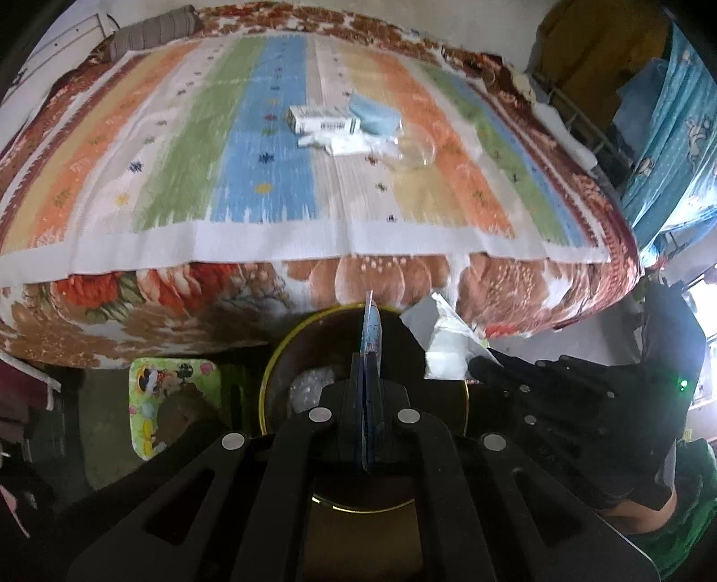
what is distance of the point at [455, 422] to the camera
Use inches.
roughly 12.2 in
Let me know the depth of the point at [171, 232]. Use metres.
roughly 0.227 m
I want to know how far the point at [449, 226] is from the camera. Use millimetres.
roughly 334 mm
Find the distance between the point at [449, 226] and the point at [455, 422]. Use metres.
roughly 0.251 m
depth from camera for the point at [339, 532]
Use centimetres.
roughly 24.0 cm
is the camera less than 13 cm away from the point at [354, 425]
yes
